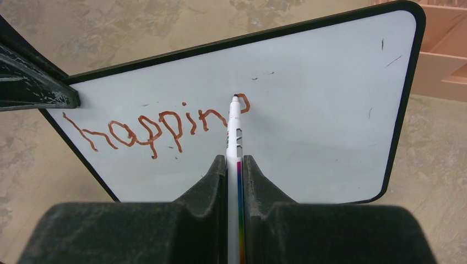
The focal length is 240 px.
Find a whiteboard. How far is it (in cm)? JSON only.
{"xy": [316, 71], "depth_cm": 18.1}
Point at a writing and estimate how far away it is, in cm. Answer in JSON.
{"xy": [166, 115], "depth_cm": 20.4}
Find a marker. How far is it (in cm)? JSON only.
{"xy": [234, 157], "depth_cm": 13.8}
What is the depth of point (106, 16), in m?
0.440
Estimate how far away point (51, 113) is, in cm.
20.0
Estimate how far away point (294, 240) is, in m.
0.031
